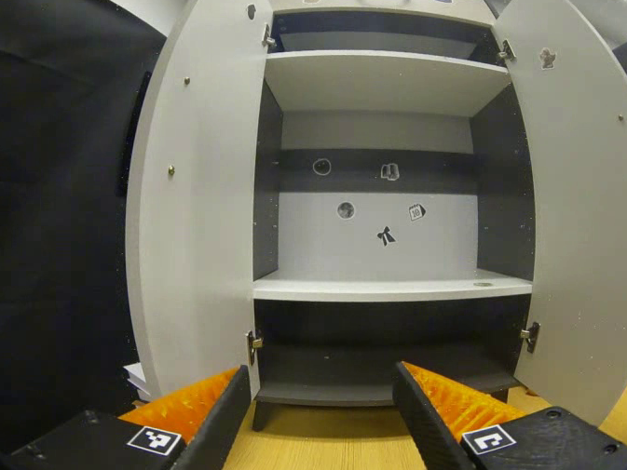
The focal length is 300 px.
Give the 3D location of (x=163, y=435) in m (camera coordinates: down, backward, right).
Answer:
(0.075, -0.068, -0.051)

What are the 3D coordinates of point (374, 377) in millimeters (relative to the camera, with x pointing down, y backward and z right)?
(283, -458, 106)

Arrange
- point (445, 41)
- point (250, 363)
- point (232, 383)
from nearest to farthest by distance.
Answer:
point (232, 383) → point (250, 363) → point (445, 41)

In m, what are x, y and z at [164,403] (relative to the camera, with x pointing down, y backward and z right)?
(0.082, -0.098, -0.065)

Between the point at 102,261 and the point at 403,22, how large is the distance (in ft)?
3.353

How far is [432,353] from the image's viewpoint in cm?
54.0

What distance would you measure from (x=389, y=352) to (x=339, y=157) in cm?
49.5

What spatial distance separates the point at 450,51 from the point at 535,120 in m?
0.325

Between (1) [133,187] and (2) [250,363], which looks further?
(2) [250,363]

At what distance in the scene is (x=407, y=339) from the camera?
2.074 feet

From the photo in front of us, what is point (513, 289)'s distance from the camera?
1.235 ft

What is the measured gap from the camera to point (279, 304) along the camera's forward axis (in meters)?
0.632

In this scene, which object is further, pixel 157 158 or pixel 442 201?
pixel 442 201

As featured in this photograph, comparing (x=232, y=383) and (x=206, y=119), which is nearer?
(x=232, y=383)

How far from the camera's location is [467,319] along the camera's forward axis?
2.047 ft

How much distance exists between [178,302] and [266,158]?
1.203ft

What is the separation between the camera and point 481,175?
1.949 feet

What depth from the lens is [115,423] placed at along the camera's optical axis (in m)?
0.066

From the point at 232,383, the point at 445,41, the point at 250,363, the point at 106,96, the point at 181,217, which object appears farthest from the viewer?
the point at 106,96

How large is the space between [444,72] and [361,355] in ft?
2.124

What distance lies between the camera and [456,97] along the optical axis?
518 millimetres

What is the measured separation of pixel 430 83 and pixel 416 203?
1.003ft

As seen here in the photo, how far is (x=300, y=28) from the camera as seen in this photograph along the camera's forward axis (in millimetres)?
488
